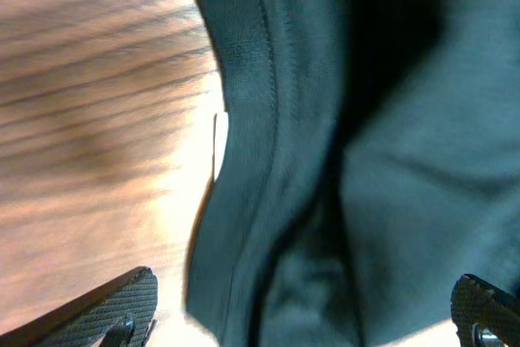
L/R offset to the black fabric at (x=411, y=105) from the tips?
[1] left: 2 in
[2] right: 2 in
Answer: [2]
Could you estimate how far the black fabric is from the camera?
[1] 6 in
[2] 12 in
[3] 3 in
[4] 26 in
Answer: [1]
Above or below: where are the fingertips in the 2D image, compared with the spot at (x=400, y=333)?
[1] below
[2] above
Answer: [2]
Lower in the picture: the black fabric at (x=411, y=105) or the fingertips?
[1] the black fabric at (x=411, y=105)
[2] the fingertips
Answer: [2]
